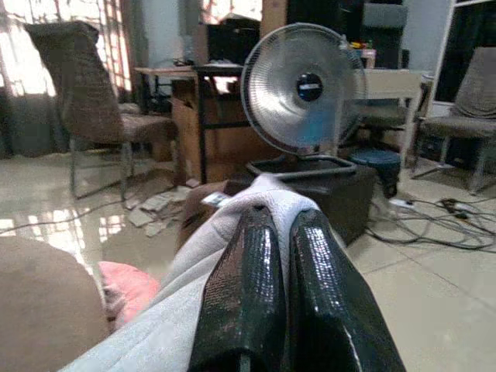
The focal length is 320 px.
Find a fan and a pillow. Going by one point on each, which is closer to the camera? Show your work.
Fan: at (304, 87), depth ≈ 106.1 cm
Pillow: at (129, 288), depth ≈ 54.7 cm
Comparison: 54.7 < 106.1
Answer: pillow
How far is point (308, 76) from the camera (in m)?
1.07
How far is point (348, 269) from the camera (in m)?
0.07
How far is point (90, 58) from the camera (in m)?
1.27
